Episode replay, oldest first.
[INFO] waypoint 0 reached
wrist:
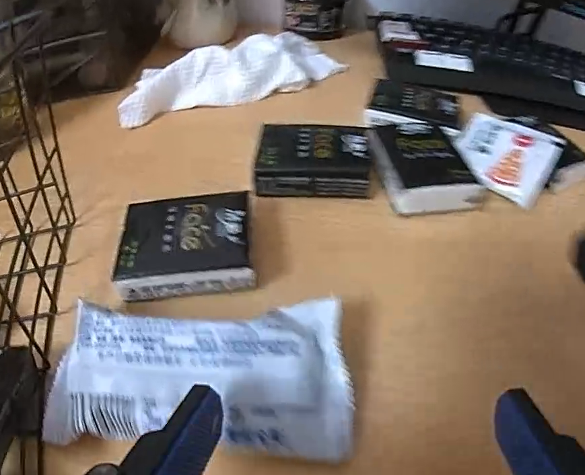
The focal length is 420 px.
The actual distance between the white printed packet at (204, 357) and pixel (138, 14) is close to 34.6 cm.
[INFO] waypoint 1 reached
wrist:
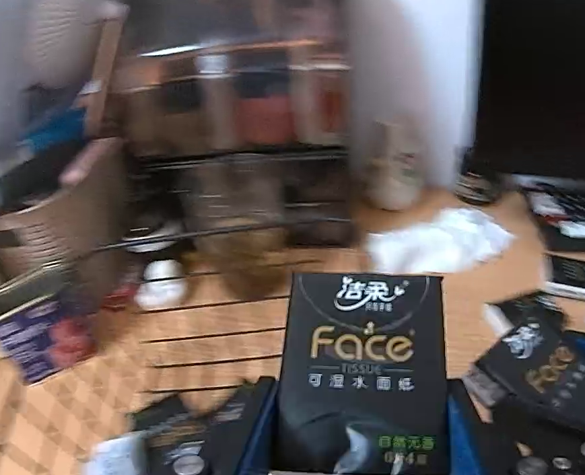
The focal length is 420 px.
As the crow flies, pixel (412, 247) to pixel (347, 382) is 31.1 cm.
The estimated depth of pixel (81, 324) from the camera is 35.2 cm.
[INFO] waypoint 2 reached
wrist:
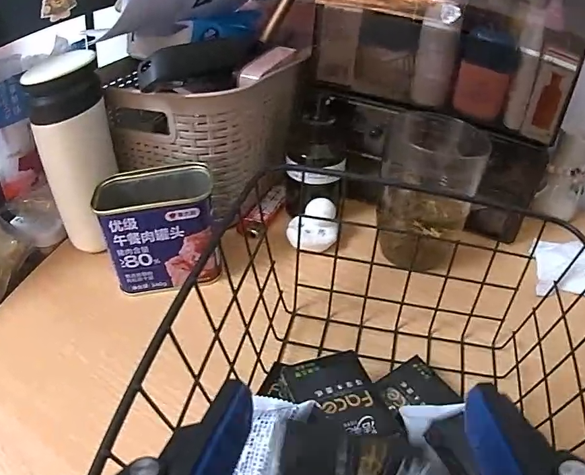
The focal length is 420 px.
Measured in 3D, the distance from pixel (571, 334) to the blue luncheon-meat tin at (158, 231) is 35.4 cm.
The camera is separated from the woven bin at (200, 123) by 31.5 cm.
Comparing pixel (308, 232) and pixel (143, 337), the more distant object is pixel (308, 232).
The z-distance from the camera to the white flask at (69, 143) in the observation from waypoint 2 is 29.5 cm.
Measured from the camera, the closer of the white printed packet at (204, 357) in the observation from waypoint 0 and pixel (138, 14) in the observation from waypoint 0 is the white printed packet at (204, 357) in the observation from waypoint 0.
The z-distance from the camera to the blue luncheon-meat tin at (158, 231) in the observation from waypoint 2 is 29.6 cm.
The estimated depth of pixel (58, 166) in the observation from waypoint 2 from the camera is 30.4 cm.
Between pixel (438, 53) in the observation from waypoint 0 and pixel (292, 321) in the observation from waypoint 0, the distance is 28.0 cm.
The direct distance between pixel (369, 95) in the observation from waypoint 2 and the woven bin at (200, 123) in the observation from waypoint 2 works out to 16.1 cm.
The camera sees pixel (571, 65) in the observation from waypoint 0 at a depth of 32.9 cm.
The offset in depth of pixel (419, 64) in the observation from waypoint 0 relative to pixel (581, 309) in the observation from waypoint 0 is 13.4 cm.
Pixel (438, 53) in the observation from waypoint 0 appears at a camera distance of 31.4 cm.
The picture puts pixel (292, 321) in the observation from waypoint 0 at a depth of 14.7 cm.
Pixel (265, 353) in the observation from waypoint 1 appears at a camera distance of 34.4 cm.
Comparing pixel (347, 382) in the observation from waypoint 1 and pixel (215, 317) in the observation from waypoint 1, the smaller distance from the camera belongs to pixel (347, 382) in the observation from waypoint 1.
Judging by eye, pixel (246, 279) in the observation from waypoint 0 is 17.4 cm from the camera.
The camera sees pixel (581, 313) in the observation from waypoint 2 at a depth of 31.4 cm.
